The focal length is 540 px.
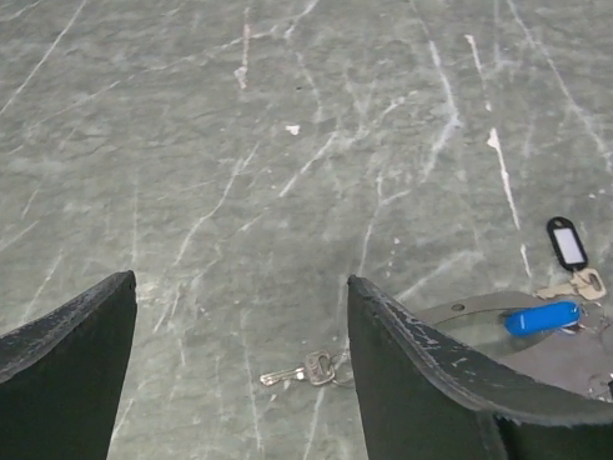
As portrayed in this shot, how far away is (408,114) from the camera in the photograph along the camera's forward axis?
1.632ft

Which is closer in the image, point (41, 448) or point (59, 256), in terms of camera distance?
point (41, 448)

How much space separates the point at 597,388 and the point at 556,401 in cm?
38.2

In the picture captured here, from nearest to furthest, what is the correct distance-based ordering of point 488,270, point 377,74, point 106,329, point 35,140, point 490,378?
point 490,378
point 106,329
point 488,270
point 35,140
point 377,74

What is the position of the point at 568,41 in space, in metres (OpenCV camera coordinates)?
(0.256, -0.185, 0.546)

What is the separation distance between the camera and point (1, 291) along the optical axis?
40.4cm

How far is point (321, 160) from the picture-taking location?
472 mm

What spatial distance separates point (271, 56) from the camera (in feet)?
1.702

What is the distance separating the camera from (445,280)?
43.1cm

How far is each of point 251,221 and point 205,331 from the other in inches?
3.84

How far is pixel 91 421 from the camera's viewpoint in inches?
4.23

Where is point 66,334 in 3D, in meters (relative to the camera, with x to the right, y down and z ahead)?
(-0.044, 0.019, 0.095)

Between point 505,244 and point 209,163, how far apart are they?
0.834 ft

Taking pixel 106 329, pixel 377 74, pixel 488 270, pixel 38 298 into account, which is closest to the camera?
pixel 106 329

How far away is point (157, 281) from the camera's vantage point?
41.6 cm

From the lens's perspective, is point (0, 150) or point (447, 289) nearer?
point (447, 289)

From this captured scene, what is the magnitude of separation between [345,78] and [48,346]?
460 mm

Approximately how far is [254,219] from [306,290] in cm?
7.4

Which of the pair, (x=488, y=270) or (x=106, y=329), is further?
(x=488, y=270)

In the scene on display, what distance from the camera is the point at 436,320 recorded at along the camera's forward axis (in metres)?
0.417

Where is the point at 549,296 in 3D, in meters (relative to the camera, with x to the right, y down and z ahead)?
(0.186, 0.051, 0.430)

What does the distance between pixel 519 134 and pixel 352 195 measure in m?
0.165

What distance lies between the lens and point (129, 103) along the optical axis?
48.7cm
